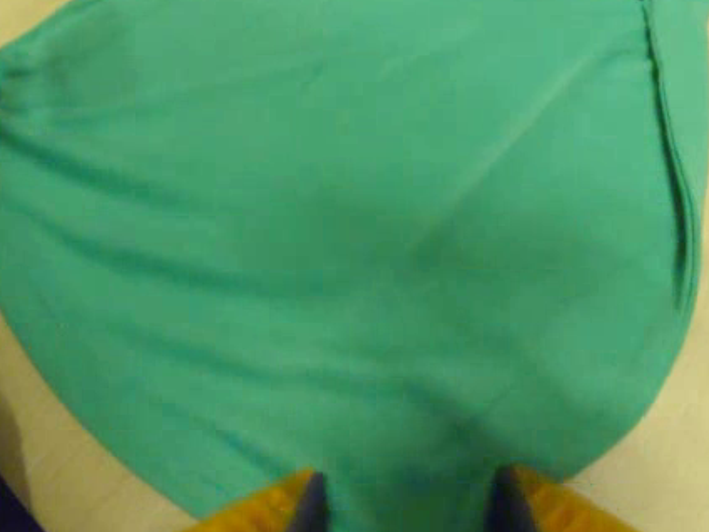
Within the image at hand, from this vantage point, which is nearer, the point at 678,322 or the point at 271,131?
the point at 678,322

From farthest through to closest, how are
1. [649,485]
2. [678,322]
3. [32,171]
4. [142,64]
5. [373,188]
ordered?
[142,64] → [32,171] → [373,188] → [678,322] → [649,485]

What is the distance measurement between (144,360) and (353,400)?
0.066m

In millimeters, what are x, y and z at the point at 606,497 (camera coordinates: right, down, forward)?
(67, 72, 122)

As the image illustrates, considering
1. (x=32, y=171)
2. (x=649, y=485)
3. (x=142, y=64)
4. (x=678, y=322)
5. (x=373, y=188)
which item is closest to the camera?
(x=649, y=485)

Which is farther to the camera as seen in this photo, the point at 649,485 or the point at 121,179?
the point at 121,179

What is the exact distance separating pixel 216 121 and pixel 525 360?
0.153 m

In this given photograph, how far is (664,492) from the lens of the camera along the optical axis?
120mm

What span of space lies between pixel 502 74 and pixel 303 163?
9.5 cm

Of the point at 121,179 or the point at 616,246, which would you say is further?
the point at 121,179

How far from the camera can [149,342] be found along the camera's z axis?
15.6cm

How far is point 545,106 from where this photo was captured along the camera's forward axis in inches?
7.62

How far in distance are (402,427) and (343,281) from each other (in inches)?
2.05

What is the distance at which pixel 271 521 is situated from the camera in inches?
4.27

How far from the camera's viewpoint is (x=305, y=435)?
0.454 feet

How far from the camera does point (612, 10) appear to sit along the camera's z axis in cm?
23.0

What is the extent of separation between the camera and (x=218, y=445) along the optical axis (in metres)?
0.139

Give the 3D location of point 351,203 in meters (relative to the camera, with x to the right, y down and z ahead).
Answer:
(-0.001, -0.023, 0.175)

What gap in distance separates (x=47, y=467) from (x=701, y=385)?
0.676ft

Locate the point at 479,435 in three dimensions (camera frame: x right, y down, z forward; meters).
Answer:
(0.033, 0.052, 0.134)

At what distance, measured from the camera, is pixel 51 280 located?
0.172m

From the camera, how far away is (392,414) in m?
0.139

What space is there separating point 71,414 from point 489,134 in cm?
18.1
